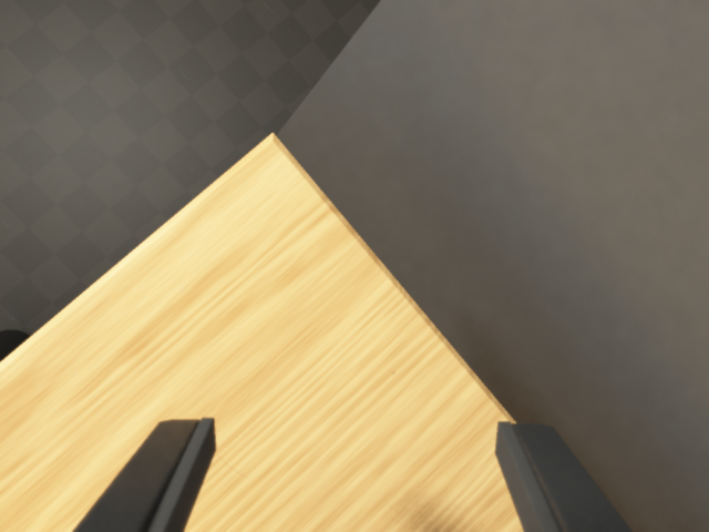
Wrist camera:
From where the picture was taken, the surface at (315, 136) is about 37.7 cm away.
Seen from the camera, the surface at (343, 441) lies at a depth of 18.4 cm.
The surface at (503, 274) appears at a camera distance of 27.9 cm.
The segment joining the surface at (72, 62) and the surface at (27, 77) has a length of 7.3 cm.
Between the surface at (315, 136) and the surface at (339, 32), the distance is 75.2 cm.
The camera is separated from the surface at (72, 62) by 94.6 cm.
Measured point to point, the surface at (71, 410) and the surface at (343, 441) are 8.1 cm apart.
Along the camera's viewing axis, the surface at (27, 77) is 93.2 cm out.
